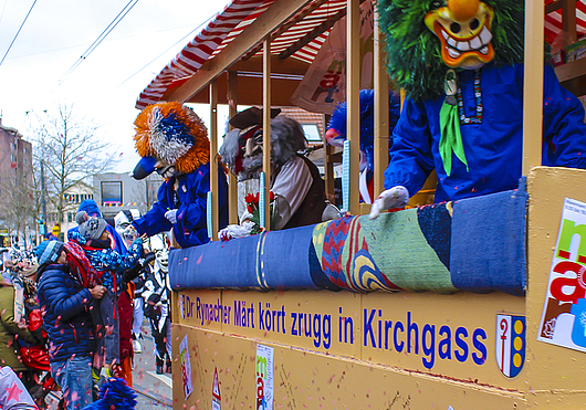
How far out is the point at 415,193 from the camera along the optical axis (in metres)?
3.03

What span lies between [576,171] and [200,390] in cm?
382

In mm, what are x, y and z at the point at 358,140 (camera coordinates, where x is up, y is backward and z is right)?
(322, -3318, 330)

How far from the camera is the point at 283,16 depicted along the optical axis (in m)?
4.00

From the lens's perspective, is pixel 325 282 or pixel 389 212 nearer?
pixel 389 212

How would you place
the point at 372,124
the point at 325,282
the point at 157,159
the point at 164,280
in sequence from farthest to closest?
1. the point at 164,280
2. the point at 157,159
3. the point at 372,124
4. the point at 325,282

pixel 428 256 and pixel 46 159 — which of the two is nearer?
pixel 428 256

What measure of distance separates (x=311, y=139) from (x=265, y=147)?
4.04m

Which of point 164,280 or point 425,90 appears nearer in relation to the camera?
point 425,90

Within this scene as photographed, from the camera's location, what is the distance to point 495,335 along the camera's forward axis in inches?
82.5

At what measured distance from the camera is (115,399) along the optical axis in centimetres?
256

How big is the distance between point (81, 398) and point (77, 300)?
0.83m

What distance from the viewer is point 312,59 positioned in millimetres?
5884

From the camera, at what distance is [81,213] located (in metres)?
7.46

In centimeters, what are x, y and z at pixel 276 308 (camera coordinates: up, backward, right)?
(-60, -385, -9)

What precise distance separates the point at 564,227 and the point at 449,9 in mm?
1058

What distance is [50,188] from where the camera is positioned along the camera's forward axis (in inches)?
1191

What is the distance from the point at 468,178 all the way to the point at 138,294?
8.97m

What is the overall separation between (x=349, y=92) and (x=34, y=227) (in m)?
38.8

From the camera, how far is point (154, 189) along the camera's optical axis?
166 feet

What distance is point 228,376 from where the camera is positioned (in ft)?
14.8

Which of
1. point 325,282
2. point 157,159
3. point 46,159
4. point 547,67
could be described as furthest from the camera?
point 46,159

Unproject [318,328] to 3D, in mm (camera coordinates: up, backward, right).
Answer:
(-620, -3316, 130)
